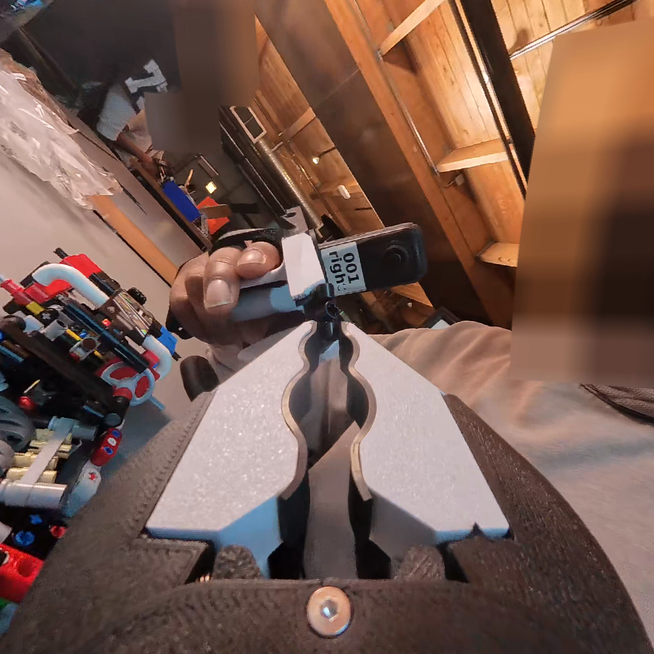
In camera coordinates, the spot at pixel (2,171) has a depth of 16.5 inches.
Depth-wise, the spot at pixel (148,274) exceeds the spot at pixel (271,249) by 16.7 inches.
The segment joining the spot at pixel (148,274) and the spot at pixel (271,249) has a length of 19.8 inches.
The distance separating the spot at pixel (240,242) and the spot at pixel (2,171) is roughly 15.0 inches.
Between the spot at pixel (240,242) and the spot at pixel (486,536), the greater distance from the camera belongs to the spot at pixel (240,242).
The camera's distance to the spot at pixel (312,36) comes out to 151.5 inches.
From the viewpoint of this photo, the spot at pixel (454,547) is 2.3 inches away.
